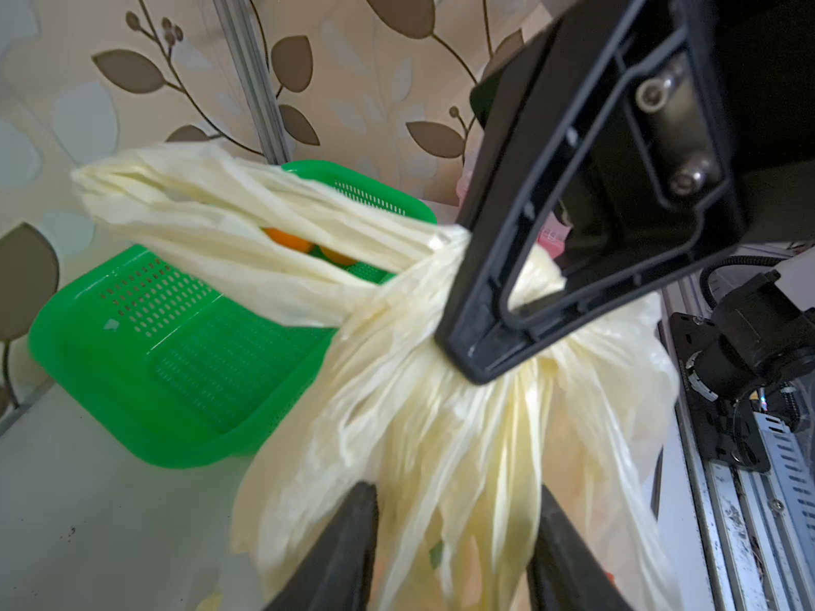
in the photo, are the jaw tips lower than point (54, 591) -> No
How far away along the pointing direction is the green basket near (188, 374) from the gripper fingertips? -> Roughly 25.6 cm
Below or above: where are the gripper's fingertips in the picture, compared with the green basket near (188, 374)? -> Below
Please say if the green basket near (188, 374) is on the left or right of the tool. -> Left
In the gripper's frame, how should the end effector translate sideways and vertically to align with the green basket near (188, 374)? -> Left: 30.3 cm, down: 15.6 cm
